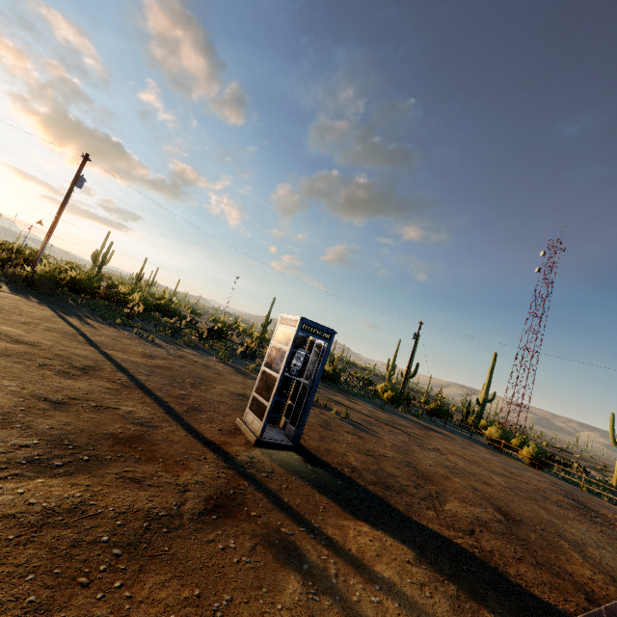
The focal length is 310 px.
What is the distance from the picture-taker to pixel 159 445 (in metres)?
4.71

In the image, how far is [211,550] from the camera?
2.95 m

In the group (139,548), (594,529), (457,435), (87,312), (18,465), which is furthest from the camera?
(457,435)

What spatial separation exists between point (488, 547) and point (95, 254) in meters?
55.7

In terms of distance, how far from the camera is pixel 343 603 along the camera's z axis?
288cm

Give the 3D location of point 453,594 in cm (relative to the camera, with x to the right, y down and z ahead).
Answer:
(168, 331, 357)

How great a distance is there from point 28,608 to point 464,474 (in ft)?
36.8

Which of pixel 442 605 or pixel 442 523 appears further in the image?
pixel 442 523

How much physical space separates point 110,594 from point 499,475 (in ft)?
45.6

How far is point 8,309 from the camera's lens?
970 cm

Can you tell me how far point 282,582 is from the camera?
9.41 feet

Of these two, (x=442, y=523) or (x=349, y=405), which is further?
(x=349, y=405)

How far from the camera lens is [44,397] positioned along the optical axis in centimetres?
485

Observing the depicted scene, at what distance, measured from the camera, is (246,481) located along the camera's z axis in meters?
4.52

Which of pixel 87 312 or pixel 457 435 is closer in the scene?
pixel 87 312

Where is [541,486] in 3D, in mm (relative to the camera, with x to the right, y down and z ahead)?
(9717, 7423, 12875)

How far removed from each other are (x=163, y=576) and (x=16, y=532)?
1187 mm

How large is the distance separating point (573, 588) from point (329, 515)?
13.3 feet

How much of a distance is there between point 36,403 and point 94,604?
11.9 ft

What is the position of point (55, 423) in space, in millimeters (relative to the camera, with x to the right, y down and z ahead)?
(-3445, 1568, 4199)

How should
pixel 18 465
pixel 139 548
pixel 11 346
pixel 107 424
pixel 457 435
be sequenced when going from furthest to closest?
pixel 457 435 > pixel 11 346 > pixel 107 424 > pixel 18 465 > pixel 139 548

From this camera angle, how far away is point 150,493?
3486 millimetres

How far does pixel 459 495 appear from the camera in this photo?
300 inches
